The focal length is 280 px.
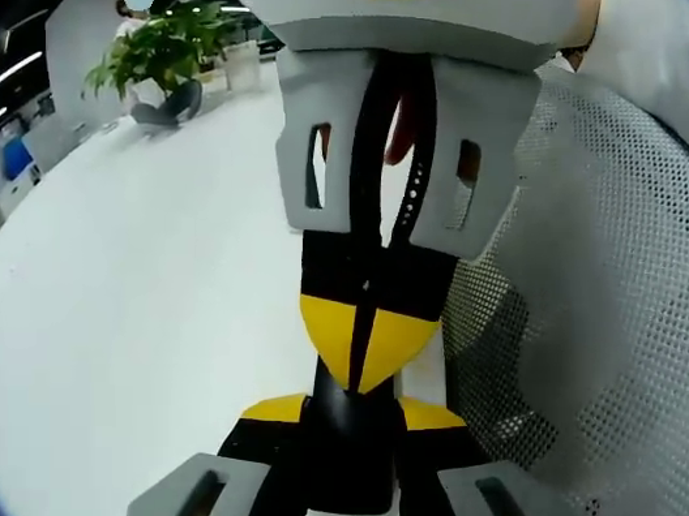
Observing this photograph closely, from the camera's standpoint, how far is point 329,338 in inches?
4.57

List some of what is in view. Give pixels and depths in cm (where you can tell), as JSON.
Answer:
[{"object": "leafy green potted plant", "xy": [166, 50]}, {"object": "plain white desk", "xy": [135, 317], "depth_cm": 17.4}]

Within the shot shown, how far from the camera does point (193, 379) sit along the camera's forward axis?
14.7cm

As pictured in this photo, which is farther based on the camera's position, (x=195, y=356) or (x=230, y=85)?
(x=230, y=85)

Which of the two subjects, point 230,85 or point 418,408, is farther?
point 230,85

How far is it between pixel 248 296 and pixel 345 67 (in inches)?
6.41

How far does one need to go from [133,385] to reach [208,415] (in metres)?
0.068

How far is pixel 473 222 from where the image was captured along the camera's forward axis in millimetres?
85

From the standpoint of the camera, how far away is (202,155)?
34.5 cm

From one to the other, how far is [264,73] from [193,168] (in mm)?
705

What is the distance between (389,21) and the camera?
0.160 ft

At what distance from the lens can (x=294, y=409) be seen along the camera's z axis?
93mm

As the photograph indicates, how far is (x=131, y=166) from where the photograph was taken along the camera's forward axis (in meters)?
0.358

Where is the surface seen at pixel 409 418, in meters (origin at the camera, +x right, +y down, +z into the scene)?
(0.024, 0.061, 0.089)

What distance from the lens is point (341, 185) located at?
9.1 centimetres

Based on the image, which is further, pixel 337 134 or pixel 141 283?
pixel 141 283

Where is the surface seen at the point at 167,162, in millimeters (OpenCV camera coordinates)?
(-275, -147, 345)

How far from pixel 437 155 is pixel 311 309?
0.250 ft
